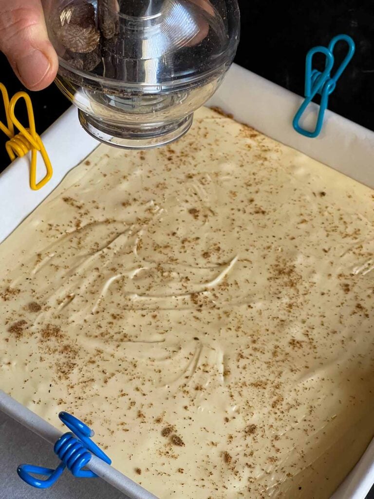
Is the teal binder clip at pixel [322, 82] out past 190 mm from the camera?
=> Yes
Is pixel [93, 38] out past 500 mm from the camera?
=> No
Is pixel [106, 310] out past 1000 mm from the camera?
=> No
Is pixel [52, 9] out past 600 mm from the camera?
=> No
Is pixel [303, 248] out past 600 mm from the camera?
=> No
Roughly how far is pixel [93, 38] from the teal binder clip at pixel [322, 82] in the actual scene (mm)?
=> 166
